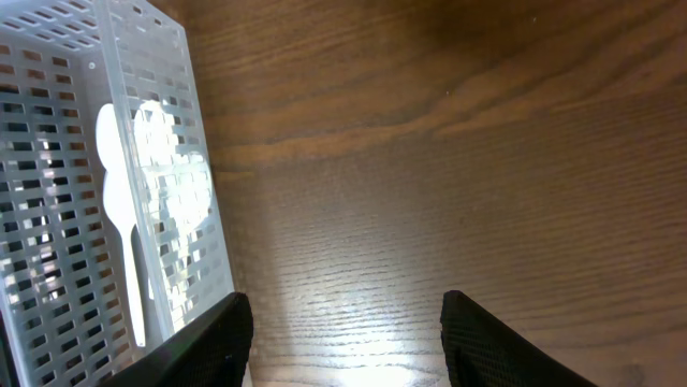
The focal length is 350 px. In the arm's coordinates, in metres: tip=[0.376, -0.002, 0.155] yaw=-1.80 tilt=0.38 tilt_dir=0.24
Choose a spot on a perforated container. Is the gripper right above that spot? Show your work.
Perforated container: pixel (84, 57)
Spot straight below the gripper: (382, 219)
Offset right in the image ≈ -0.247 m
Offset up in the image ≈ 0.127 m
Image right, in the arm's axes = (cos(yaw), sin(yaw)) = (cos(-1.80), sin(-1.80)) = (-0.227, -0.974)
Image up, in the arm's axes = (-sin(yaw), cos(yaw)) = (0.974, -0.227)
Move = offset right * image right + offset up * image up = -0.247 * (-0.227, -0.974) + 0.127 * (0.974, -0.227) = (0.180, 0.212) m
Target = tip + move = (0.376, -0.002) + (0.180, 0.212) = (0.556, 0.210) m
Distance to move = sqrt(0.180^2 + 0.212^2) = 0.278 m
Lined up (within 0.02 m)? 0.278 >= 0.02, so no
